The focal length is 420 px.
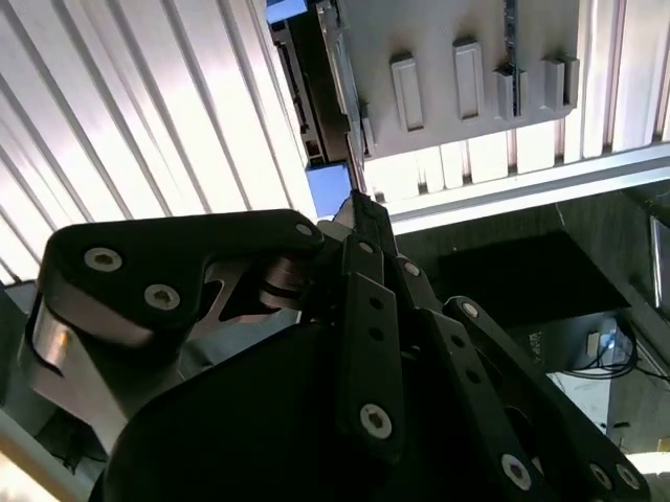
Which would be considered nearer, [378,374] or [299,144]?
[378,374]

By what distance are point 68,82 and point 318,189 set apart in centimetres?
26.6

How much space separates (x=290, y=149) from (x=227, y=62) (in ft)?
0.28

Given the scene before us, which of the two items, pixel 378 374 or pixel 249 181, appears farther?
pixel 249 181

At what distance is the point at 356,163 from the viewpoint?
0.21m

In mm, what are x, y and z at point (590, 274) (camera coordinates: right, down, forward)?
(696, 70, 1111)

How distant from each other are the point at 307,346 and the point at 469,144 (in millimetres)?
314

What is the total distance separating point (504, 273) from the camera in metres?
1.23

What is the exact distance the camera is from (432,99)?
0.32 metres

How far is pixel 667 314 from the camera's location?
1.23 m

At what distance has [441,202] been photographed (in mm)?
383

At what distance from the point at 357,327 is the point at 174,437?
0.04 m

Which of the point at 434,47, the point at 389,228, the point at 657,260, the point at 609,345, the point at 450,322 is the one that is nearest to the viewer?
the point at 450,322

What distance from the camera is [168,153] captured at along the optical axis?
1.196 feet

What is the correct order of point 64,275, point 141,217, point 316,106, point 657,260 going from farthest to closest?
point 657,260 → point 141,217 → point 316,106 → point 64,275

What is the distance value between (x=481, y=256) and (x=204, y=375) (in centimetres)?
134.8

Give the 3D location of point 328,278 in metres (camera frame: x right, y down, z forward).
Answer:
(-0.001, 0.008, 0.110)

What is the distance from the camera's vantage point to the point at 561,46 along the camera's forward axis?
301 mm

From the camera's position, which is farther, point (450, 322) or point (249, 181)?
point (249, 181)

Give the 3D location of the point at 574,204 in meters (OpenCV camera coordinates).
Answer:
(0.738, -0.136, 1.262)

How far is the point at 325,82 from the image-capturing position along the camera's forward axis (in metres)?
0.18

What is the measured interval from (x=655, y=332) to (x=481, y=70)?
1.44 metres

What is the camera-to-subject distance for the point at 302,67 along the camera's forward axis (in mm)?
179
